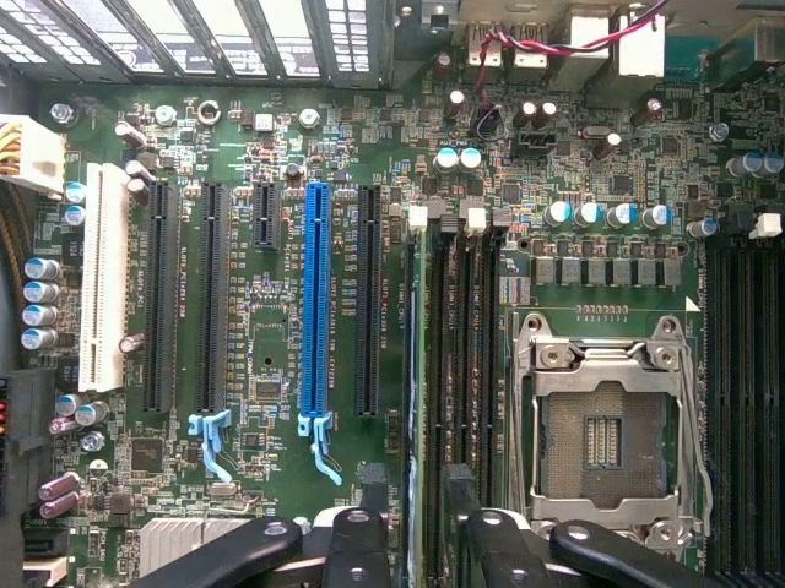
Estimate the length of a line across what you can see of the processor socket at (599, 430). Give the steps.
True size ≈ 7.7 cm
Edge pixels: (512, 428), (698, 433)
Size in the image = √((698 − 512)² + (433 − 428)²) = 186 px
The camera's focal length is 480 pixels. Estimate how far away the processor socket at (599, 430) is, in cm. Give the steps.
Depth = focal length × true size / size in the image = 480 × 7.7 / 186 = 19.9 cm
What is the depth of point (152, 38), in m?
0.169
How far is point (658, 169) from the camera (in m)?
0.204
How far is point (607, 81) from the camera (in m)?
0.183
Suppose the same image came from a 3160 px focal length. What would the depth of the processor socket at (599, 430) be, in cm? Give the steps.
Depth = focal length × true size / size in the image = 3160 × 7.7 / 186 = 130.8 cm
